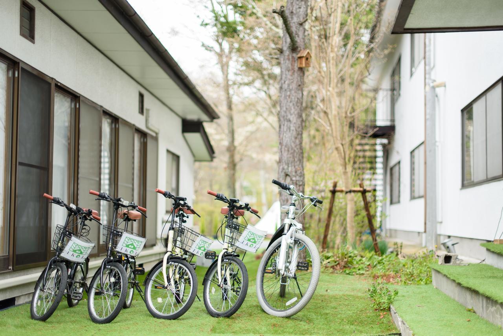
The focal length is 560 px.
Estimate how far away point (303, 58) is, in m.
8.258
